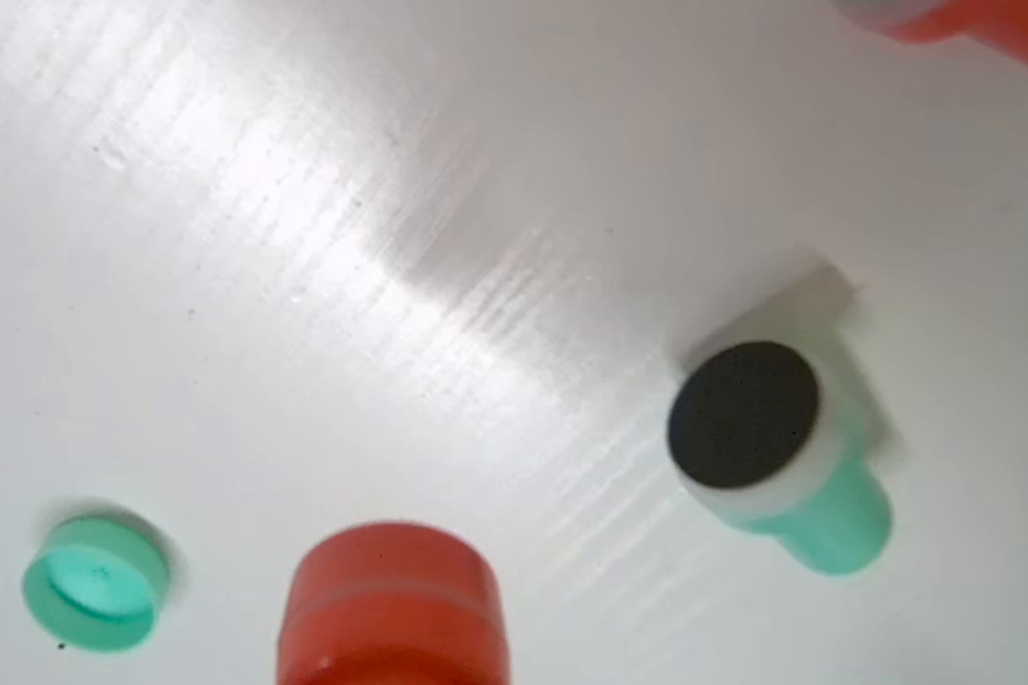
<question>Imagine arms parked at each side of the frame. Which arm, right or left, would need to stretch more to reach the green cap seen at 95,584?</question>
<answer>right</answer>
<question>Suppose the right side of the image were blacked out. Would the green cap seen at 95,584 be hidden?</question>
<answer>no</answer>
